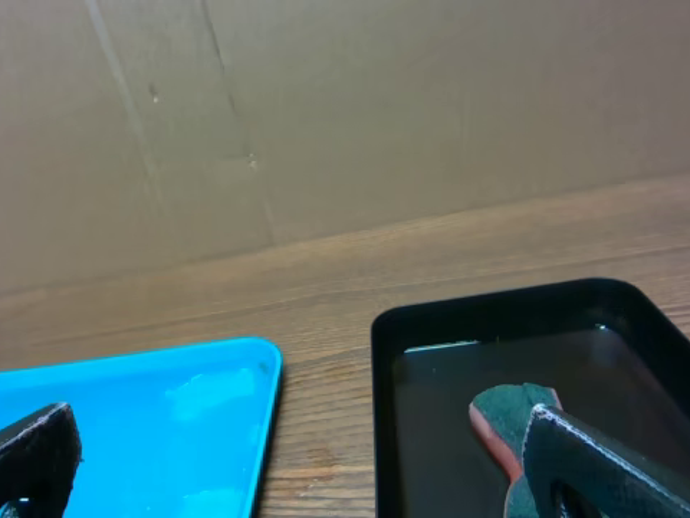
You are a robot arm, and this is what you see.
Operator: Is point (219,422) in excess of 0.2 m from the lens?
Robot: Yes.
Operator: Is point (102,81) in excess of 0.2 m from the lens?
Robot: Yes.
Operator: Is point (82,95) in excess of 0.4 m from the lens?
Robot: Yes.
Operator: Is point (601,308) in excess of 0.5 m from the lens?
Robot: No.
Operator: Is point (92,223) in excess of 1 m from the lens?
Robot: No.
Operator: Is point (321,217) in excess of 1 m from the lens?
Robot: No.
